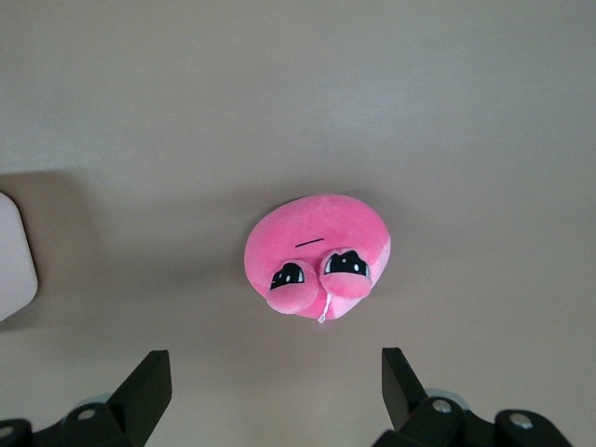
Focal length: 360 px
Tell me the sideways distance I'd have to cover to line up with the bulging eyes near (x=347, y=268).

Right: 0.062 metres

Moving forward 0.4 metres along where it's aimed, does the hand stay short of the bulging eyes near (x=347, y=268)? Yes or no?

No

